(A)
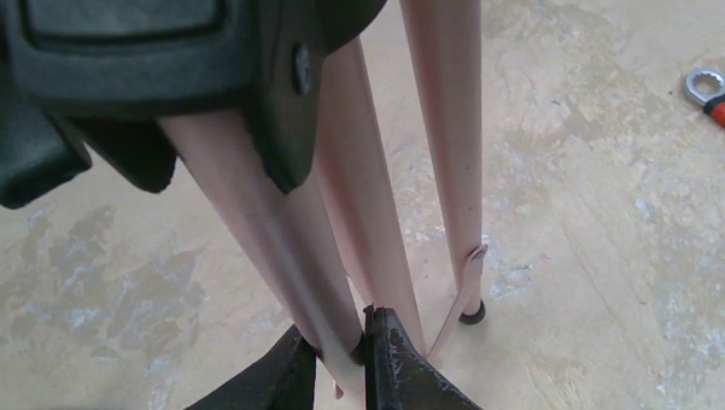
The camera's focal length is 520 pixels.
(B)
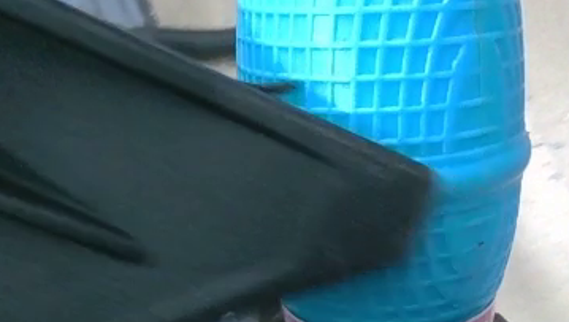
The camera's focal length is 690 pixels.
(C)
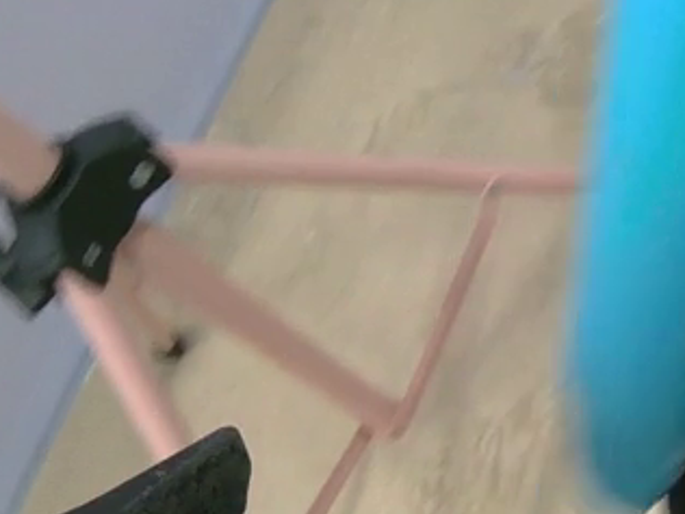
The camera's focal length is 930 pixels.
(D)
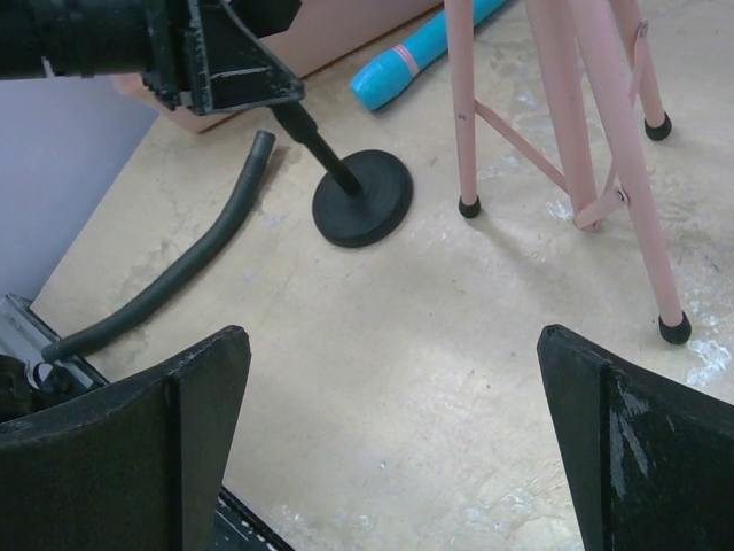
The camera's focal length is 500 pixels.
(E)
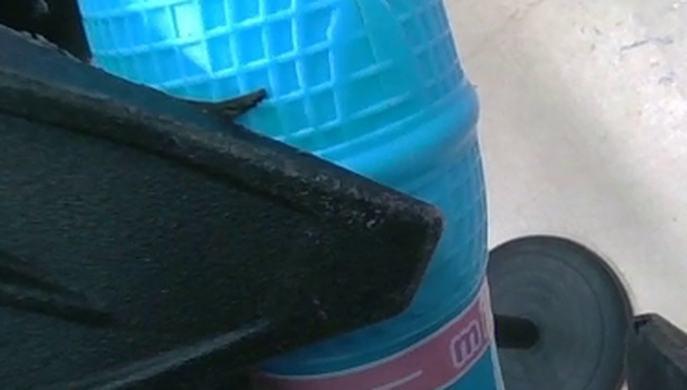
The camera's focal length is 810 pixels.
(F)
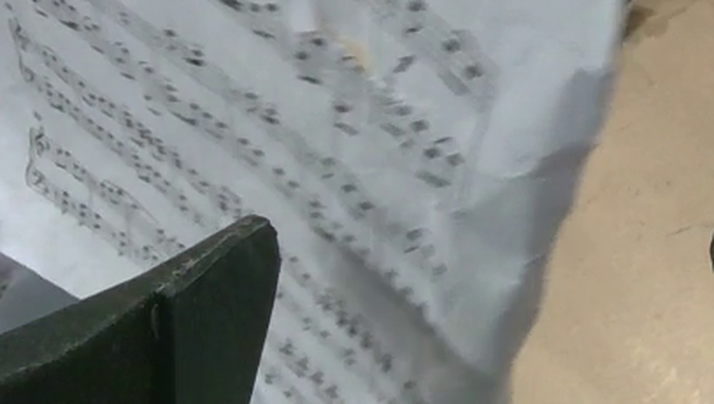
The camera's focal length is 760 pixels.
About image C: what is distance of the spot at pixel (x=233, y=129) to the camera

The z-distance from the camera to the spot at pixel (x=233, y=129) is 74.3 centimeters.

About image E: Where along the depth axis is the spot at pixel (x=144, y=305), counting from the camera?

The range from the camera to the spot at pixel (x=144, y=305) is 8.7 centimeters.

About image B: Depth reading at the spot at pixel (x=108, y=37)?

In camera coordinates, the spot at pixel (x=108, y=37) has a depth of 8.4 centimeters.

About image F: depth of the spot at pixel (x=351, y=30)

The camera's distance to the spot at pixel (x=351, y=30) comes out to 12.7 centimeters.

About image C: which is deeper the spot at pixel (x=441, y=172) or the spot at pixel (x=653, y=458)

Of the two, the spot at pixel (x=441, y=172) and the spot at pixel (x=653, y=458), the farther is the spot at pixel (x=441, y=172).

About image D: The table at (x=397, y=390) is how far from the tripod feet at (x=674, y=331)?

Straight-line distance, the tripod feet at (x=674, y=331) to the table at (x=397, y=390): 21.7 centimeters.

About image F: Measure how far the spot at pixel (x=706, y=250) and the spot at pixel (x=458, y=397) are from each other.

From the spot at pixel (x=706, y=250) to the spot at pixel (x=458, y=397) it is 30.9 centimeters.

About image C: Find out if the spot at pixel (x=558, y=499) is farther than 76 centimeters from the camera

no

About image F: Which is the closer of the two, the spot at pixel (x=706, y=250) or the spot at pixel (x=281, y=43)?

Between the spot at pixel (x=706, y=250) and the spot at pixel (x=281, y=43), the one closer to the camera is the spot at pixel (x=281, y=43).

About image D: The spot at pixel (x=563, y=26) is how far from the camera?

The spot at pixel (x=563, y=26) appears at a camera distance of 22.7 centimeters.

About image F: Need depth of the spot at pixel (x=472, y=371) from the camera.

The z-distance from the camera to the spot at pixel (x=472, y=371) is 14.4 centimeters.

